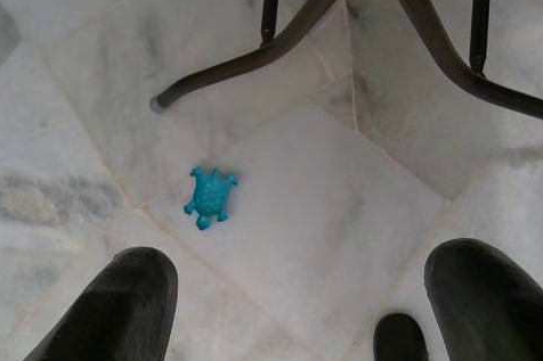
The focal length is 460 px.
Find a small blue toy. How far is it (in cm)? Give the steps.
Pixel: (213, 188)
Endpoints: (199, 227), (217, 170)
Apparent size = sqrt((217 - 199)^2 + (227 - 170)^2) = 60 px
Physical size ≈ 8.9 cm
Distance from the camera = focal length * physical size / apparent size = 460 * 8.9 / 60 = 68.2 cm
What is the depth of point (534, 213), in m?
0.641
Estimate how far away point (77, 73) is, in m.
0.748
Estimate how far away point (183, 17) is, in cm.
73.1
